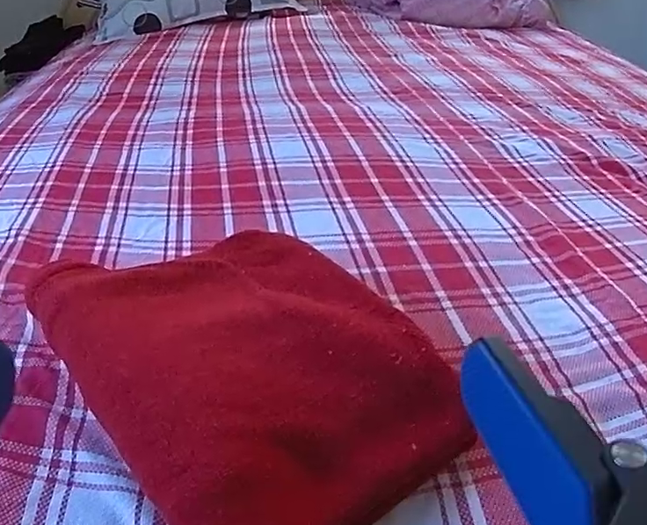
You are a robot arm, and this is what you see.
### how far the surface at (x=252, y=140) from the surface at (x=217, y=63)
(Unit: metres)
about 0.459 metres

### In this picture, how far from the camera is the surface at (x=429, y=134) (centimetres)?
about 72.3 centimetres

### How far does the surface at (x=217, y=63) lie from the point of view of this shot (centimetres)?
about 104.4 centimetres

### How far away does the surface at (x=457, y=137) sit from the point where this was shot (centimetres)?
about 72.3 centimetres

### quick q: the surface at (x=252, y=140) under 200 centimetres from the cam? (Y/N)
Y

